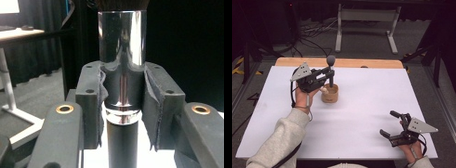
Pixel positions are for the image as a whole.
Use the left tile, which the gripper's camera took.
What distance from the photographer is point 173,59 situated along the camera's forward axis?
2.808ft

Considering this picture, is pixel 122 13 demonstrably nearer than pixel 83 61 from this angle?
Yes

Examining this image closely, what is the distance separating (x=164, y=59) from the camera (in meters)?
0.881

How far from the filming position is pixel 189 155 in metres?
0.072

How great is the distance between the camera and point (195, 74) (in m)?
0.812

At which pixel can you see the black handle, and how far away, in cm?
(123, 162), 11.0 cm

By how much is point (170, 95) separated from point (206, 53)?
30.53 inches

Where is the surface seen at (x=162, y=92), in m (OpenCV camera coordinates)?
(0.020, 0.003, 0.080)

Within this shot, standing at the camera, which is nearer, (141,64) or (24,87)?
(141,64)

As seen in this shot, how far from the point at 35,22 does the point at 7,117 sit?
1133 mm

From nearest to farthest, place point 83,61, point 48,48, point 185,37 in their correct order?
point 185,37
point 83,61
point 48,48

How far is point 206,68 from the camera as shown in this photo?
2.561 feet

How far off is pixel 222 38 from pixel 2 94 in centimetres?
217.6

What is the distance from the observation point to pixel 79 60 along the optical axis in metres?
1.463

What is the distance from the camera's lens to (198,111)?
0.074 metres

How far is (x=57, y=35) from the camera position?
132.5 centimetres

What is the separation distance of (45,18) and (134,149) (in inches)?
100.23

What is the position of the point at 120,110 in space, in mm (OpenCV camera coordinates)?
(4, 13, 100)
